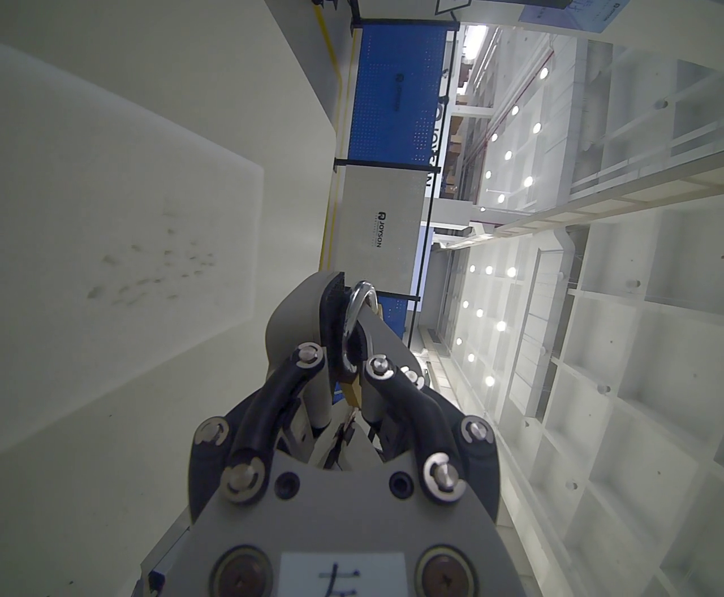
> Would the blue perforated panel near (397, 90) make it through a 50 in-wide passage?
Yep.
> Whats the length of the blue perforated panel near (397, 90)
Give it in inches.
About 52.6 in.
